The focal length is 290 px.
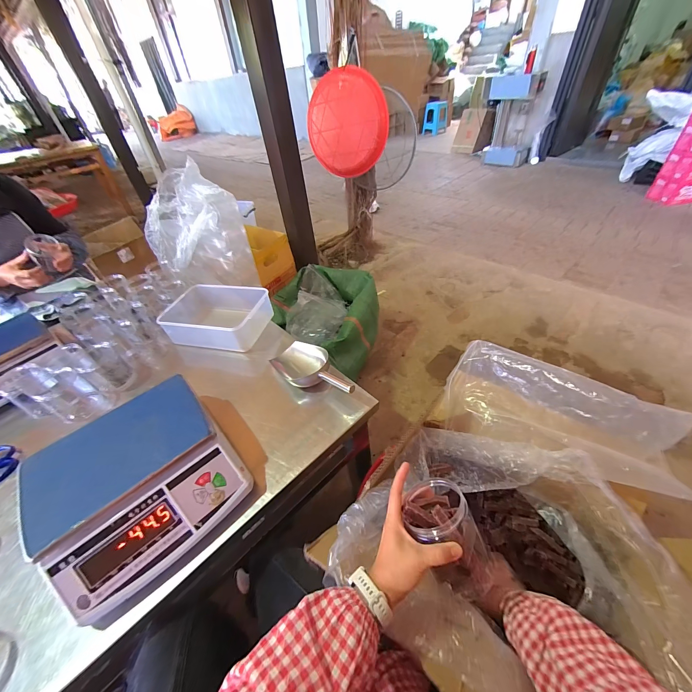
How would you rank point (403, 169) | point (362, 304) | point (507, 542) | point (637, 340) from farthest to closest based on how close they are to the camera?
point (403, 169) → point (637, 340) → point (362, 304) → point (507, 542)

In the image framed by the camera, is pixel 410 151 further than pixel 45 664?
Yes

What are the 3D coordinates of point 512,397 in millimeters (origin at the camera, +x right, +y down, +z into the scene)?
(375, 117, 655)

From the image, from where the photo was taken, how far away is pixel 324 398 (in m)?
0.70

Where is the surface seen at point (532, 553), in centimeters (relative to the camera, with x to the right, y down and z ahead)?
(36.7, 41.1, 57.5)

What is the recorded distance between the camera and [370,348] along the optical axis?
1.32 meters

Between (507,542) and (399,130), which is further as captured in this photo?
(399,130)

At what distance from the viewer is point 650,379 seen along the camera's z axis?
1302 millimetres

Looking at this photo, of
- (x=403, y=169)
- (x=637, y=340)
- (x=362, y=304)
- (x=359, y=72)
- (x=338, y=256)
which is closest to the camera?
(x=362, y=304)

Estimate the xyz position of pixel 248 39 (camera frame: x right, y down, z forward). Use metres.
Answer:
(-0.334, -1.047, 0.994)

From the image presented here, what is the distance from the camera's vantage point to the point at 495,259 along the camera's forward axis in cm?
219.7

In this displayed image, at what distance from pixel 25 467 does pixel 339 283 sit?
113.5 centimetres

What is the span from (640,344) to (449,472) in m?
1.47

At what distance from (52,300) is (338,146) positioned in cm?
162.1

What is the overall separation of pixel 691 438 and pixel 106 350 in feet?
6.47

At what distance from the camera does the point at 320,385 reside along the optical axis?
687mm

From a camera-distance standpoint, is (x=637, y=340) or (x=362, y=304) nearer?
(x=362, y=304)

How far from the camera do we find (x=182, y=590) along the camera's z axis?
44.0cm

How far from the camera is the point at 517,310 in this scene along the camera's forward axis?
1659mm

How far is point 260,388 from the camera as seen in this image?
70.2cm

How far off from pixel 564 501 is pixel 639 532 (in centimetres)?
18.7

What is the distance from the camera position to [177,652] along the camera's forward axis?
40.2 cm

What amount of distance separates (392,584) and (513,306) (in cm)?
170.9
